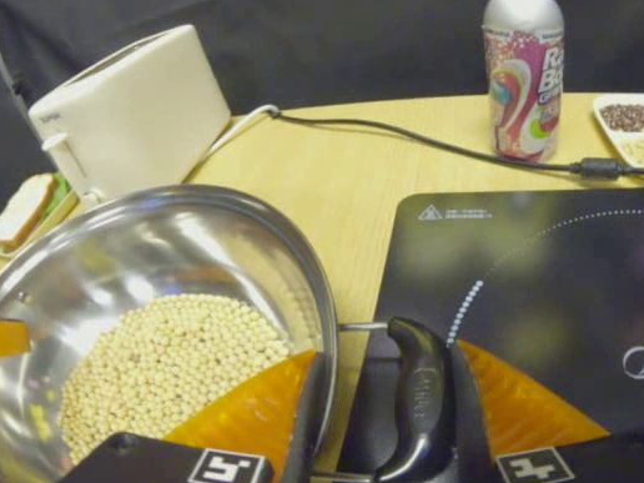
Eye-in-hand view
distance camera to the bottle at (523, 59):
0.240 meters
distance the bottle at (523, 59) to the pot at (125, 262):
0.339 meters
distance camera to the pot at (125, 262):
0.270 meters
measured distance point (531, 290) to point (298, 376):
0.117 meters
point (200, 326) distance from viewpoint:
0.240 meters
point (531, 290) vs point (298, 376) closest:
point (298, 376)
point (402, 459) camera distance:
0.108 meters
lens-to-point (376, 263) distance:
0.272 meters
